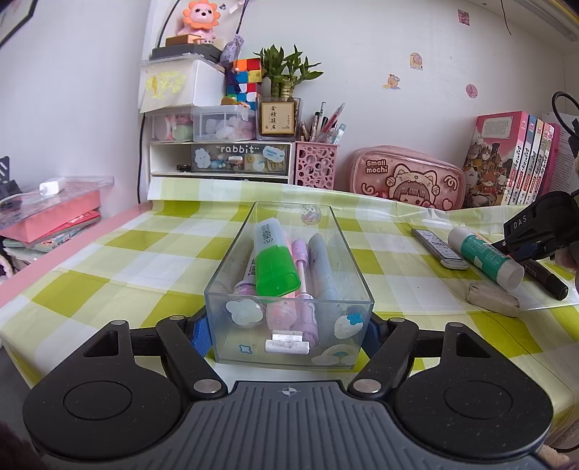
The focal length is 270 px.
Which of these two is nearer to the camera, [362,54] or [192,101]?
[192,101]

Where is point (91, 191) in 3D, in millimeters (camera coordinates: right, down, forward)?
(-454, -119, 492)

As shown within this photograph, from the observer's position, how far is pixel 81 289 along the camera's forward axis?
0.544 ft

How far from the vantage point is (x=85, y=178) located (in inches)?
20.64

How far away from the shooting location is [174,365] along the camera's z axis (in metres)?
0.067

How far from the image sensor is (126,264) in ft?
0.692

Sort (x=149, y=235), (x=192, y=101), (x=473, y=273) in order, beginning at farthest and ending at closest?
(x=192, y=101), (x=149, y=235), (x=473, y=273)

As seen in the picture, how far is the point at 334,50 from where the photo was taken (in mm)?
427

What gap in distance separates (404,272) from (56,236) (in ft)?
1.948

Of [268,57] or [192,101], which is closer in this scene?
[192,101]

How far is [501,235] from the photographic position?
35.9cm

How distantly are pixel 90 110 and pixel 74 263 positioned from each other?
0.525 metres

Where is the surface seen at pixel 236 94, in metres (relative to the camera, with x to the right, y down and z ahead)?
(-0.094, -0.268, 0.427)

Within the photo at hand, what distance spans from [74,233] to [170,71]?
38.9 cm

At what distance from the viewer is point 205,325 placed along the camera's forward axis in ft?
0.370

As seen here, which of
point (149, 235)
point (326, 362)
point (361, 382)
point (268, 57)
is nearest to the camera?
point (361, 382)

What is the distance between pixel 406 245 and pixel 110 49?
0.749 metres

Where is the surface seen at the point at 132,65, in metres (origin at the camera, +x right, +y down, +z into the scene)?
(-0.353, -0.402, 0.434)

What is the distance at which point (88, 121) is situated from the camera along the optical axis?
1.577 ft

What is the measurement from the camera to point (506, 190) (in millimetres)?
336

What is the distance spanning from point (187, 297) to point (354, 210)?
286mm

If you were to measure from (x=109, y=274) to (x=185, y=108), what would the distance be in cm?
25.8

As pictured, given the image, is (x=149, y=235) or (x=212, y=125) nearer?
(x=149, y=235)
